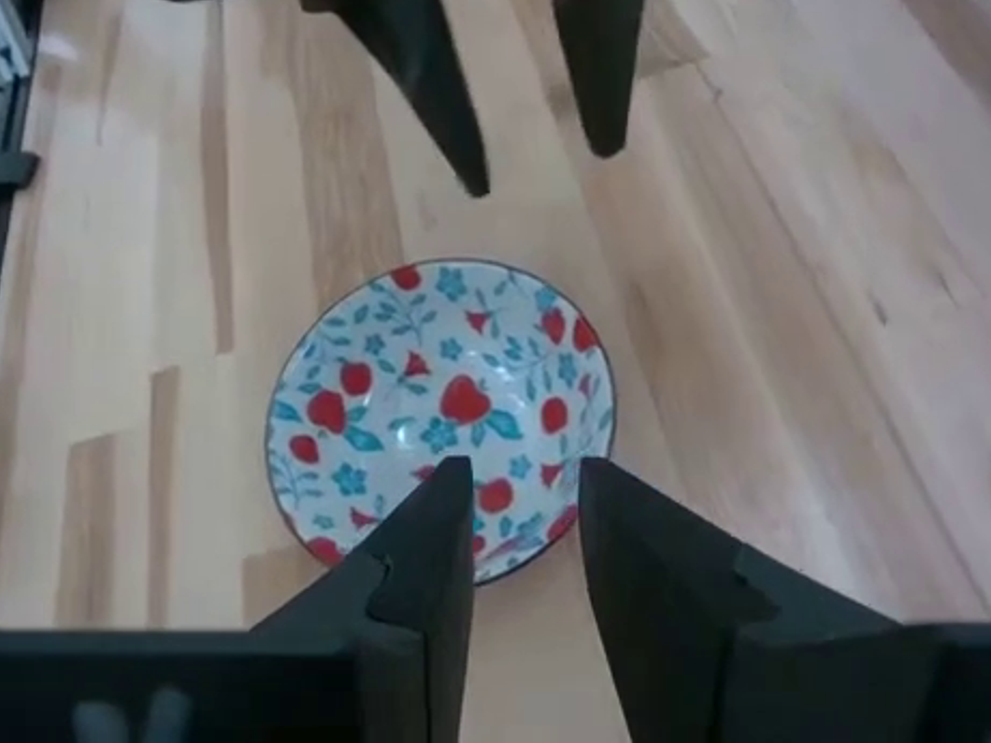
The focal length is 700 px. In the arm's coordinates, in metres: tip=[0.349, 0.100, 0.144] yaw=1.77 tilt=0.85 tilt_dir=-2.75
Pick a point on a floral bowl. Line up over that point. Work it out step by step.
Floral bowl: pixel (448, 366)
Where the gripper would land: (585, 612)
Gap right in the picture ≈ -0.047 m
Gap up in the picture ≈ 0.095 m
Picture right, in the arm's axes = (cos(yaw), sin(yaw)) = (cos(1.77), sin(1.77)) = (-0.198, 0.980)
Picture up, in the arm's axes = (-sin(yaw), cos(yaw)) = (-0.980, -0.198)
Move = gap right × picture right + gap up × picture up = -0.047 × (-0.198, 0.980) + 0.095 × (-0.980, -0.198) = (-0.084, -0.065) m
New position = tip + move = (0.349, 0.100) + (-0.084, -0.065) = (0.265, 0.035) m
Length of the move = √((-0.084)² + (-0.065)²) = 0.106 m
Lined up already (within 0.02 m)? 0.106 ≥ 0.02, so no
